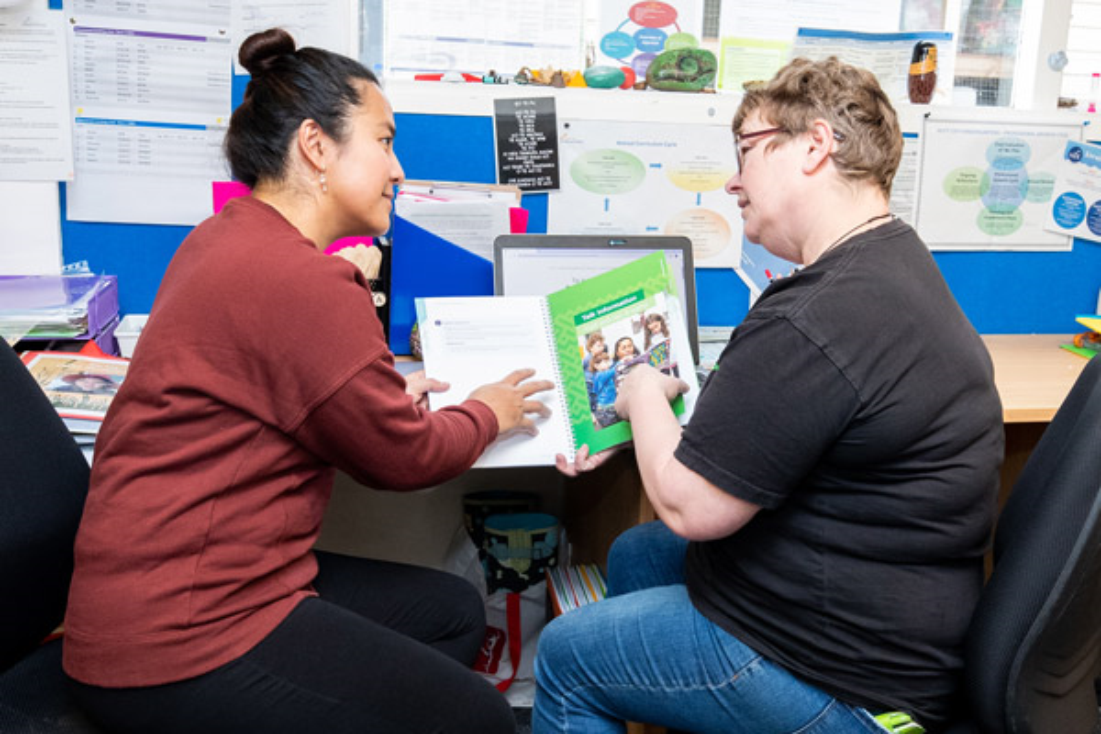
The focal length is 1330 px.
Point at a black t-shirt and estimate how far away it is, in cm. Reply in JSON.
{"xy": [852, 476], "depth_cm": 169.5}
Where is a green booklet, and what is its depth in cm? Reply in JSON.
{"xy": [560, 355], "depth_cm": 219.3}
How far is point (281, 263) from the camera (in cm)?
172.7
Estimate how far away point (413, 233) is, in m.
2.424
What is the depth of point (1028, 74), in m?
2.883
